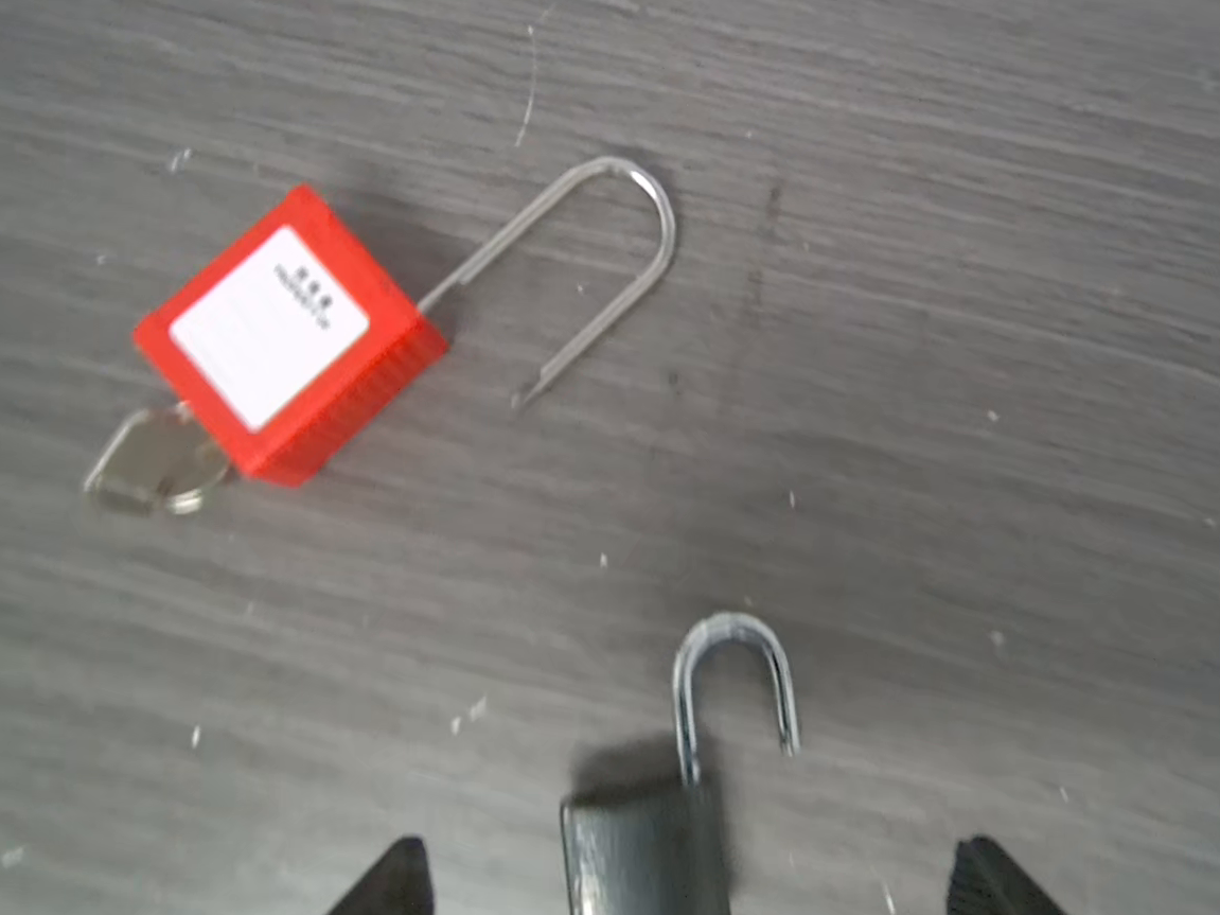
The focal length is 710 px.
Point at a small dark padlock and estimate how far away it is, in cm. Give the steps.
Location: (641, 841)
Edges: (562, 808), (723, 859)
Size in pixels = √((723 - 562)² + (859 - 808)²) = 169 px
Real size ≈ 3.4 cm
Depth = focal length × real size / size in pixels = 710 × 3.4 / 169 = 14.3 cm
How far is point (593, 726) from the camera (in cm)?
15.5
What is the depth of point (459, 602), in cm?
15.8
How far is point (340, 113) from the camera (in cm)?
17.2
